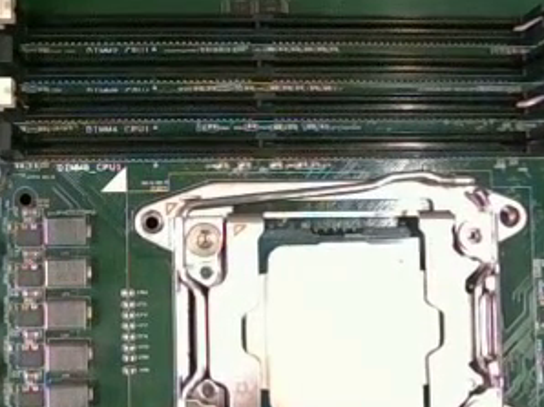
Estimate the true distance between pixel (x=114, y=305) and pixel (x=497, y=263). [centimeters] Roughly 9.9cm.
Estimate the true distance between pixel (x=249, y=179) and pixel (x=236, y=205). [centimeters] Roughly 0.8cm.
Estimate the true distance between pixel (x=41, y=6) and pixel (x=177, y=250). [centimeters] Roughly 7.2cm.
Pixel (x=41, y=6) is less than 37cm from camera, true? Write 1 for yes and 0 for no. 1
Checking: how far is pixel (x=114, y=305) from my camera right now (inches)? Roughly 7.1in.
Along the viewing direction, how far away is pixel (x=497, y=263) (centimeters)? Roughly 19.4cm.
